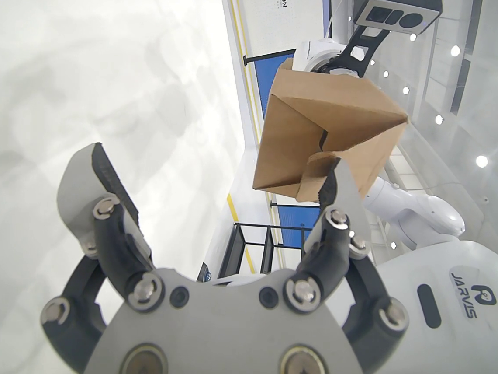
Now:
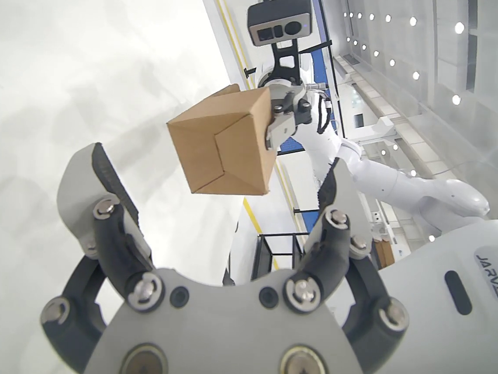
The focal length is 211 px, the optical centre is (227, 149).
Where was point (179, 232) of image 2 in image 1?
[165, 218]
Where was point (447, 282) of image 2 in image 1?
[419, 294]
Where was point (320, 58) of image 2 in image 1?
hidden
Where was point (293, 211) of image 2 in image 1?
[270, 204]
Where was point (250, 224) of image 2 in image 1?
[228, 212]
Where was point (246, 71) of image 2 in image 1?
[245, 59]
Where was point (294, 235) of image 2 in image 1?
[269, 227]
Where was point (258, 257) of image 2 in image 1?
[231, 245]
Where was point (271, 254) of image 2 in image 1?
[244, 243]
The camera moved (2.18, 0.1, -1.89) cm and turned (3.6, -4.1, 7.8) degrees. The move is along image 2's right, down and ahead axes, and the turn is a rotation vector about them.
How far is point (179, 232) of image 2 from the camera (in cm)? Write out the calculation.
In image 1: (165, 218)
Lens distortion: small
Without the rotation = (165, 218) rotated by (-3.6, 4.1, -7.8) degrees = (191, 239)
Disparity in x = 191 - 179 = 12 px
Pixels from centre = 191 - 227 = -36 px
Depth = (focal length * move right - pixels from centre * move ahead) / disparity = (211 * 2.18 - (-36) * (-1.89)) / 12 = (459.98 - 68.04) / 12 = 391.94 / 12 = 32.7 cm
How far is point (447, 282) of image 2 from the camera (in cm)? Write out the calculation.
In image 1: (419, 294)
Lens distortion: too large to triangulate
Estimated depth ≈ 30.3 cm
